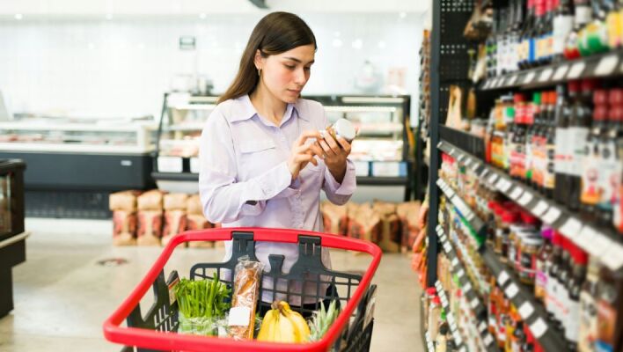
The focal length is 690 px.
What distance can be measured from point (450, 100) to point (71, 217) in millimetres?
5401

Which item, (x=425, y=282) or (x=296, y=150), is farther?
(x=425, y=282)

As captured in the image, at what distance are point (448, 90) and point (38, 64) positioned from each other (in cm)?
673

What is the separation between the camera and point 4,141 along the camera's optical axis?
7.62m

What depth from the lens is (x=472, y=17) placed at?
343cm

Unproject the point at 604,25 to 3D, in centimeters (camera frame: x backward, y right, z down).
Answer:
(-142, 61, -31)

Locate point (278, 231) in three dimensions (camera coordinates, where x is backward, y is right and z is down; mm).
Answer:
(-2193, -105, 175)

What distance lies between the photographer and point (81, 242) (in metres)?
7.07

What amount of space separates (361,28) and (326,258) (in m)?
6.42

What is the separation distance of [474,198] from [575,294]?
1.30 m

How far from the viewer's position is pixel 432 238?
405 centimetres

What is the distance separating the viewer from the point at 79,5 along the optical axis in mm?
8164

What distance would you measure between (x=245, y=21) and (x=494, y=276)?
6816mm

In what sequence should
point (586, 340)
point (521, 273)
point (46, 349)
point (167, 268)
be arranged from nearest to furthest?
point (586, 340)
point (521, 273)
point (46, 349)
point (167, 268)

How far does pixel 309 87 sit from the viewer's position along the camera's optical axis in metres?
8.83

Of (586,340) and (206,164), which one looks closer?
(586,340)

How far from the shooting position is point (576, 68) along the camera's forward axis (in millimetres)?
1486

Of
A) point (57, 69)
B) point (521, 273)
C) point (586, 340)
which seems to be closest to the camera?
point (586, 340)

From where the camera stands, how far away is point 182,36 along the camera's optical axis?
28.4 ft

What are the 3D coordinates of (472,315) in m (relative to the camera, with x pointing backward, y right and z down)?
(-2.71, 0.63, 0.55)

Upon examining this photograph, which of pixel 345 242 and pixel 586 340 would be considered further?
pixel 345 242

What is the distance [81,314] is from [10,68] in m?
5.41

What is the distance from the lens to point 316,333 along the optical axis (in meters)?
1.91
